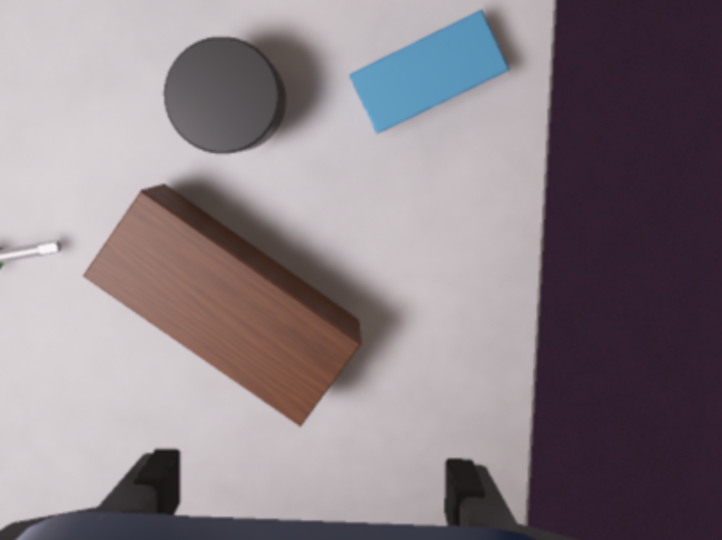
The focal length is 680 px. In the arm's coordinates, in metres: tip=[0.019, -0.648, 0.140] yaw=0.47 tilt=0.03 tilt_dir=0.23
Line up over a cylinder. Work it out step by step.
Cylinder: at (223, 95)
Going straight down, the gripper lands at: (327, 279)
Error right in the picture ≈ -0.051 m
Error up in the picture ≈ 0.100 m
Picture right, in the arm's axes = (cos(yaw), sin(yaw)) = (cos(0.47), sin(0.47)) = (0.892, 0.453)
Picture up, in the arm's axes = (-sin(yaw), cos(yaw)) = (-0.453, 0.892)
Move = error right · picture right + error up · picture up = -0.051 · (0.892, 0.453) + 0.100 · (-0.453, 0.892) = (-0.091, 0.066) m
New position = tip + move = (0.019, -0.648) + (-0.091, 0.066) = (-0.072, -0.582) m
Distance to move = √((-0.091)² + 0.066²) = 0.112 m
Lined up already (within 0.02 m)? 0.112 ≥ 0.02, so no
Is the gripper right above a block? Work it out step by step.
Block: at (225, 302)
Going straight down, the gripper lands at: (327, 279)
Error right in the picture ≈ -0.050 m
Error up in the picture ≈ -0.001 m
Picture right, in the arm's axes = (cos(yaw), sin(yaw)) = (cos(0.47), sin(0.47)) = (0.892, 0.453)
Picture up, in the arm's axes = (-sin(yaw), cos(yaw)) = (-0.453, 0.892)
Move = error right · picture right + error up · picture up = -0.050 · (0.892, 0.453) + (-0.001) · (-0.453, 0.892) = (-0.044, -0.024) m
New position = tip + move = (0.019, -0.648) + (-0.044, -0.024) = (-0.025, -0.672) m
Distance to move = √((-0.044)² + (-0.024)²) = 0.050 m
Lined up (within 0.02 m)? 0.050 ≥ 0.02, so no
